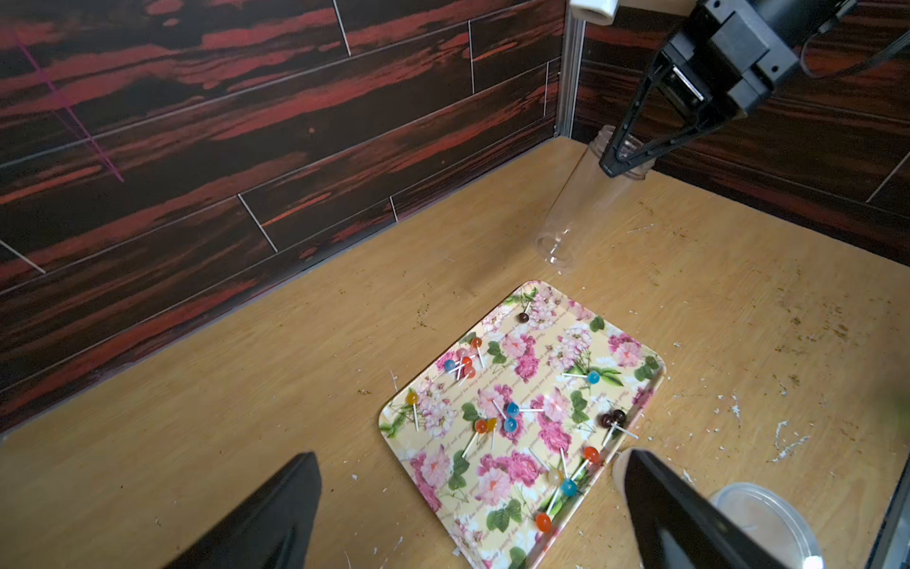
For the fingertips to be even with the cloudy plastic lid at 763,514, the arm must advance 2 in.
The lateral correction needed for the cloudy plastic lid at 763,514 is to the right.
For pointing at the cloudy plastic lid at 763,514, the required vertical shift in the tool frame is down.
